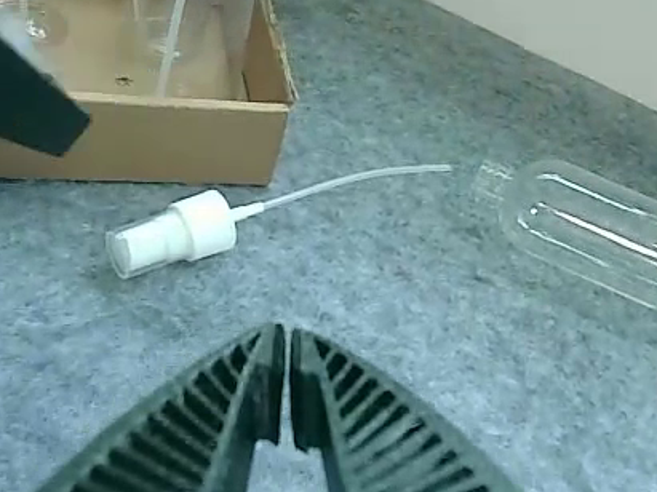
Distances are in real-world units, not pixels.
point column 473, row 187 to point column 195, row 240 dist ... 13.7 centimetres
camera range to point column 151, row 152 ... 27.3 centimetres
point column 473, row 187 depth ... 32.6 centimetres
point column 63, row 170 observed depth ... 27.1 centimetres
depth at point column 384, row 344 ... 25.6 centimetres
